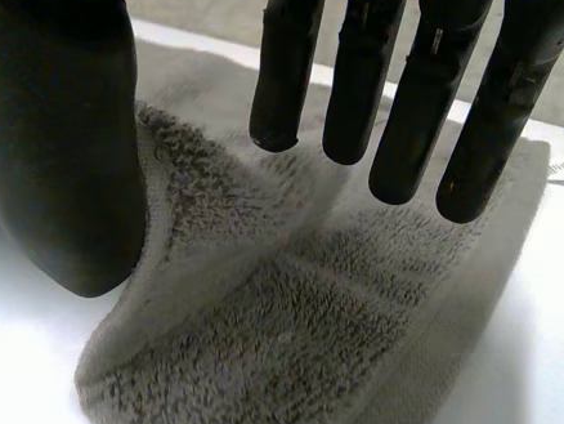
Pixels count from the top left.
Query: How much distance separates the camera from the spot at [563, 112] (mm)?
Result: Its depth is about 568 mm.
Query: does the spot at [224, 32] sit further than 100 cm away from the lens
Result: no
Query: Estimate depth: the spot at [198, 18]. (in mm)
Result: Roughly 760 mm from the viewpoint.
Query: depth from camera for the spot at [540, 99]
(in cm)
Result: The camera is 57.6 cm from the spot at [540, 99].
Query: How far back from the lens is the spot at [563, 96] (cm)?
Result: It's about 56.4 cm away.
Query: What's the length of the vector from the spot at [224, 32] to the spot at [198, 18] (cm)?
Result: Estimated: 4.9 cm.
